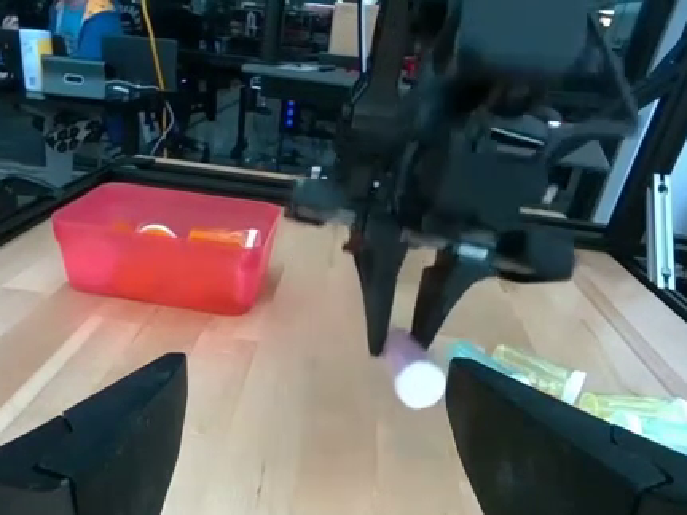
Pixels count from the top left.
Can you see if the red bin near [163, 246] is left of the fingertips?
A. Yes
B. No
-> A
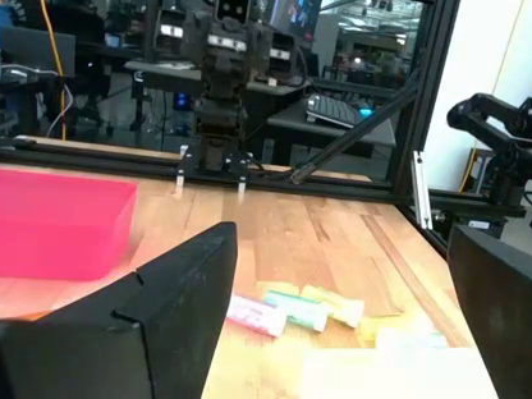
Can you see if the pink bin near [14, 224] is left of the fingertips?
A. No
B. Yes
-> B
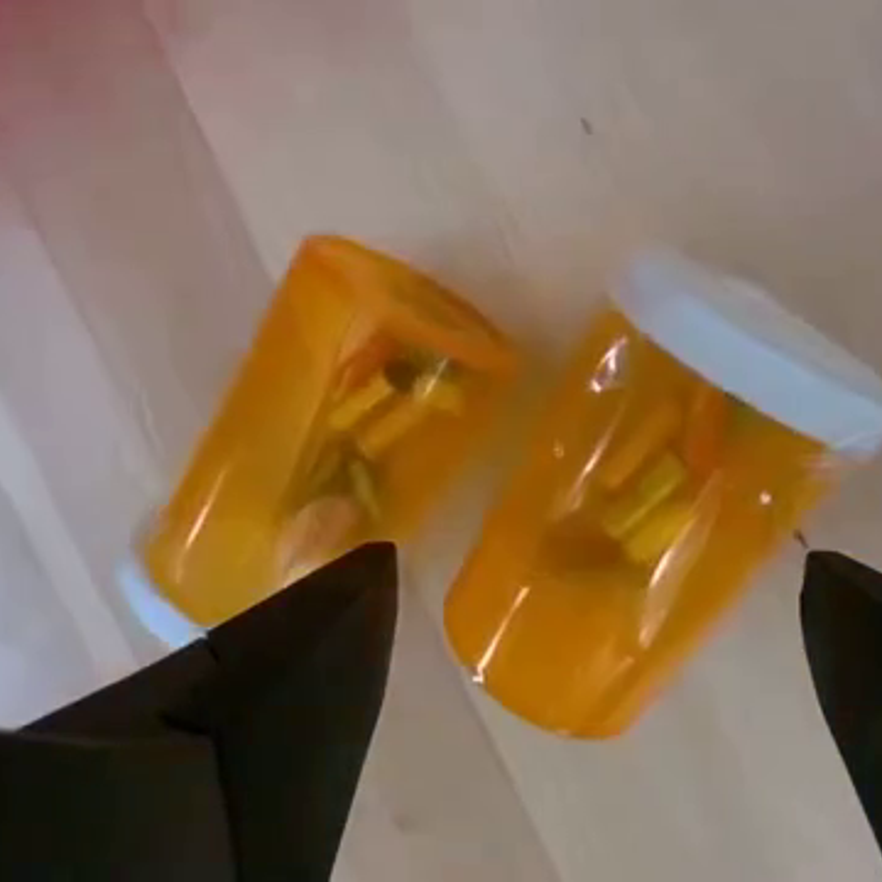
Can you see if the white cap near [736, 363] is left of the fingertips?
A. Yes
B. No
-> B
